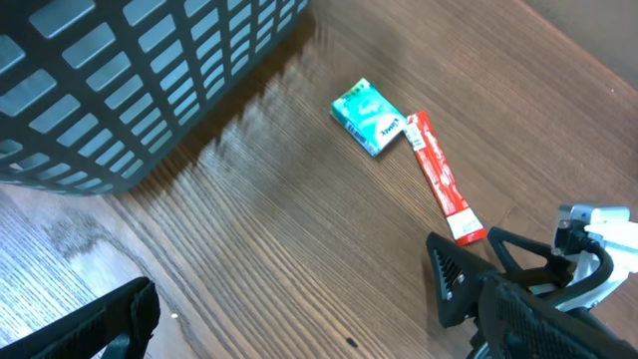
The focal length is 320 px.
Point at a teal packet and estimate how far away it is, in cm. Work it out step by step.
Location: (364, 113)
Opposite edges: (346, 93), (391, 140)
Span in the image = sqrt((391 - 346)^2 + (140 - 93)^2) = 65 px
True span ≈ 7.1 cm
Depth = focal length * true span / span in the image = 320 * 7.1 / 65 = 35.0 cm
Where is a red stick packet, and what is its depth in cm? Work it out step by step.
Location: (469, 230)
Opposite edges: (410, 116), (473, 242)
Span in the image = sqrt((473 - 410)^2 + (242 - 116)^2) = 141 px
True span ≈ 15.7 cm
Depth = focal length * true span / span in the image = 320 * 15.7 / 141 = 35.6 cm
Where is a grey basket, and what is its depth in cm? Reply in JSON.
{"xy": [121, 68], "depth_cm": 18.3}
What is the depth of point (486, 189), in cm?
37.5
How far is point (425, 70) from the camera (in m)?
0.41
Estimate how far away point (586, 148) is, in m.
0.41
